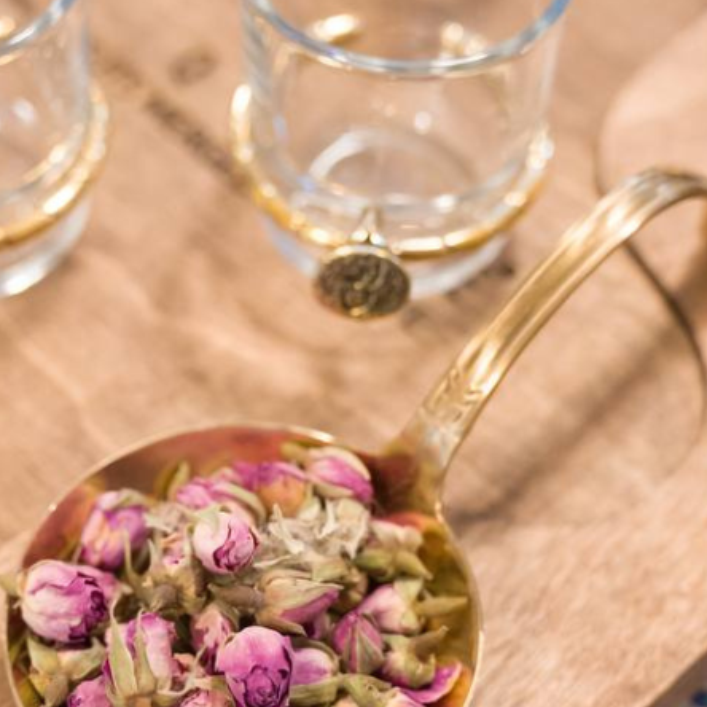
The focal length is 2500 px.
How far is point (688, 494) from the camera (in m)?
0.439
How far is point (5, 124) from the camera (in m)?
0.494
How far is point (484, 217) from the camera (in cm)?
46.6
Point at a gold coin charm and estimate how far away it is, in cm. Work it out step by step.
Position in the image: (362, 282)
Endpoints: (316, 276), (410, 287)
Span in pixels = sqrt((410 - 316)**2 + (287 - 276)**2) = 95 px
Actual span ~ 1.7 cm
Distance = focal length * actual span / span in pixels = 2500 * 1.7 / 95 = 44.7 cm
